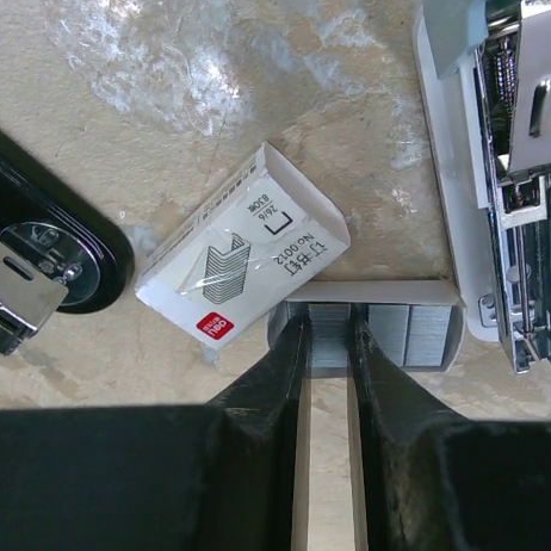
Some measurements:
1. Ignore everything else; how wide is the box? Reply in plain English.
I'd put it at 34 millimeters.
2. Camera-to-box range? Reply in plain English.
Its depth is about 119 millimeters.
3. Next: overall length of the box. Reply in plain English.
It's about 55 millimeters long.
